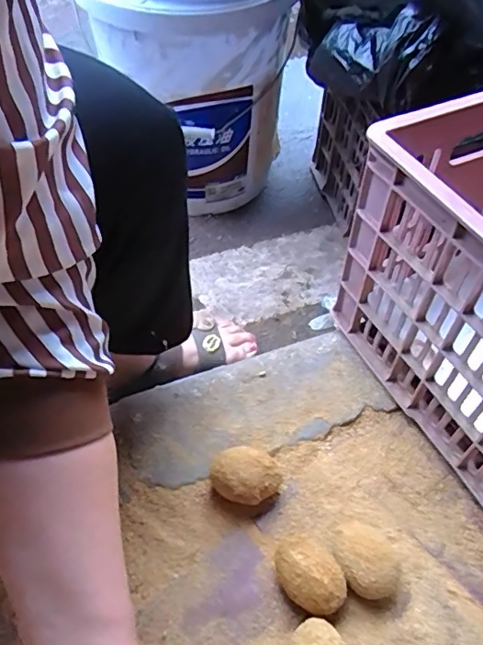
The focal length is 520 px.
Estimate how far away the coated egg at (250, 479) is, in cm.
48.4
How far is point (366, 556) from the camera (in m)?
0.414
